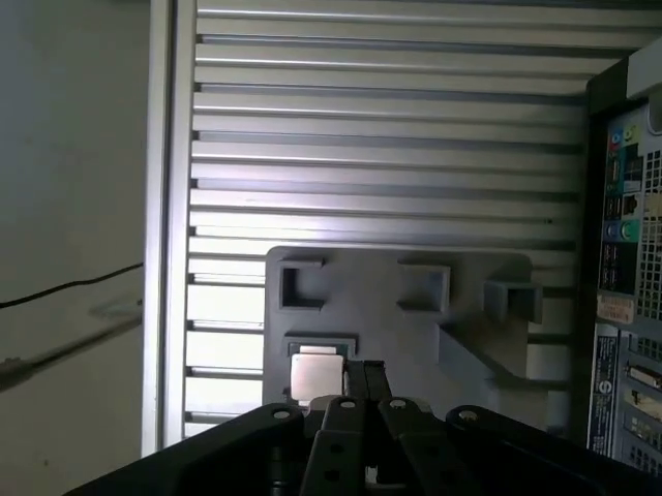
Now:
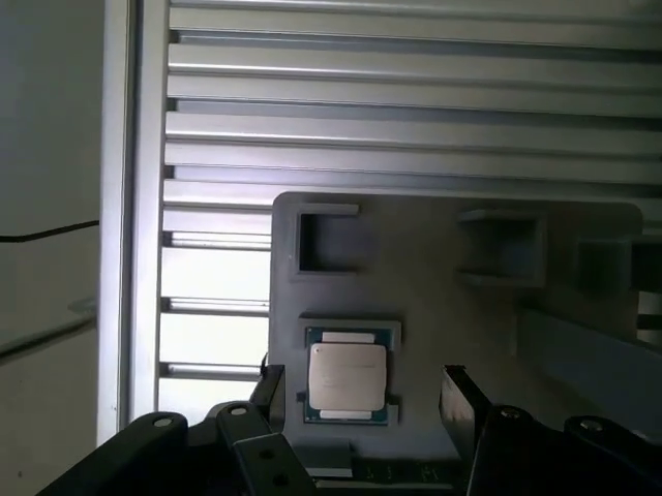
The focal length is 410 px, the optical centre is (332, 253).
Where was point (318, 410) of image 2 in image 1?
[297, 400]
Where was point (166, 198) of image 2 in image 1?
[190, 250]
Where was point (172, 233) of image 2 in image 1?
[194, 274]
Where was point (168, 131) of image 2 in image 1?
[191, 202]
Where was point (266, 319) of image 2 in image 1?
[262, 336]
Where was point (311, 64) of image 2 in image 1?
[294, 154]
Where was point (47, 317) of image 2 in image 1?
[70, 320]
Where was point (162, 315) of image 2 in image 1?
[188, 333]
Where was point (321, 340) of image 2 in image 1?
[299, 351]
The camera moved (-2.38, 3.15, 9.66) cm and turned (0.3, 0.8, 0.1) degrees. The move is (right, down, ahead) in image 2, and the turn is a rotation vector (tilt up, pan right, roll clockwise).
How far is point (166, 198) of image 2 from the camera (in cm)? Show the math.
In image 1: (190, 250)
Lens distortion: small
Corrected for the turn = (190, 250) rotated by (-0.3, -0.8, -0.1) degrees = (184, 252)
Shift in y = 252 - 198 = 54 px
Pixels from centre = 252 - 253 = -1 px
Depth = (focal length × move down - pixels from centre × move ahead) / shift = (410 × 3.15 - (-1) × 9.66) / 54 = (1291.5 - (-9.66)) / 54 = 1301.16 / 54 = 24.1 cm
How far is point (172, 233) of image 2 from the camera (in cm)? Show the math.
In image 1: (194, 274)
Lens distortion: small
Corrected for the turn = (194, 274) rotated by (-0.3, -0.8, -0.1) degrees = (188, 277)
Shift in y = 277 - 233 = 44 px
Pixels from centre = 277 - 253 = 24 px
Depth = (focal length × move down - pixels from centre × move ahead) / shift = (410 × 3.15 - 24 × 9.66) / 44 = (1291.5 - 231.84) / 44 = 1059.66 / 44 = 24.1 cm
